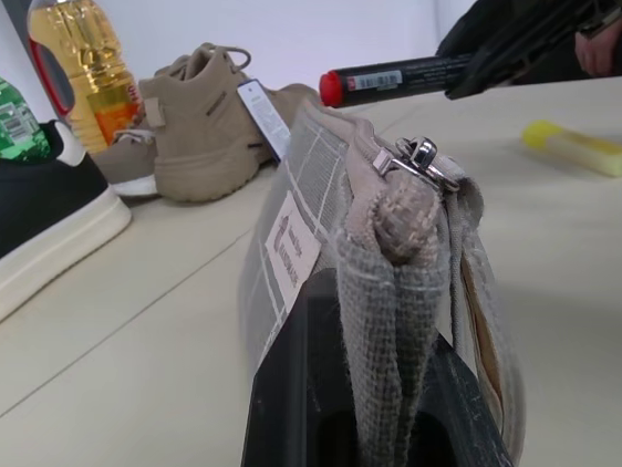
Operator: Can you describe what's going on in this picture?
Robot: A gripper is at a grey fabric zip pouch on a pale tabletop, with shoes, bottles, a yellow object and a red-tipped black marker held by another dark gripper around it.
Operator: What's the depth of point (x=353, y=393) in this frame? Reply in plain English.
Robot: 6.0 cm, roughly.
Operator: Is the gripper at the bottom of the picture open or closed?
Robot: It looks closed, pinching the end of the fabric between its fingers.
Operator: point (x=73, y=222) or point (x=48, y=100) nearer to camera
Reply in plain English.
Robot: Point (x=73, y=222), it seems.
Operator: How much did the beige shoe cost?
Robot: The photo can't tell me what the shoe cost.
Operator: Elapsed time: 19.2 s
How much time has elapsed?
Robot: The elapsed time is 19.2 s.
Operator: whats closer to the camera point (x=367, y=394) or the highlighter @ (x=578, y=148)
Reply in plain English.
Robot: Point (x=367, y=394), I think.
